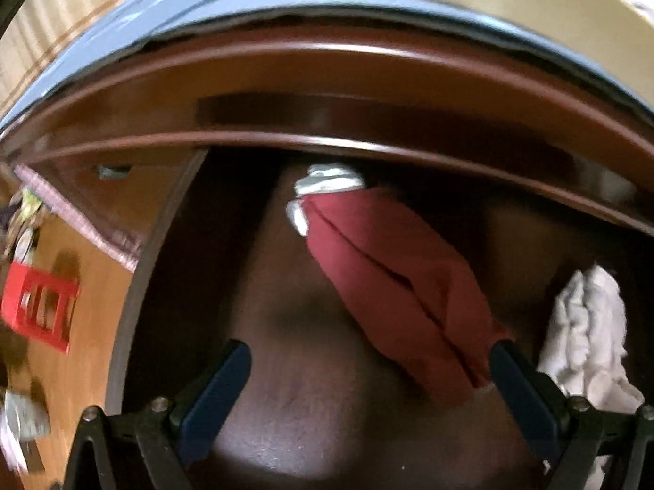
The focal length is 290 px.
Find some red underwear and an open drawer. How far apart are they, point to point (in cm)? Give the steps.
Red underwear: pixel (401, 287), depth ~ 13.5 cm
Open drawer: pixel (302, 410), depth ~ 14.8 cm
Difference in the image plane ~ 9.1 cm
Depth difference = 14.8 - 13.5 = 1.3 cm
Straight-line distance = sqrt(difference in the image plane**2 + depth difference**2) = sqrt(9.1**2 + 1.3**2) = 9.2 cm
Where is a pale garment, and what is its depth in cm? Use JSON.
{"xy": [590, 339], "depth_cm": 12.0}
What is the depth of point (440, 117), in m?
0.07
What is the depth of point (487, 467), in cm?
13.6
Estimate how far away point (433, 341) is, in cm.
12.6
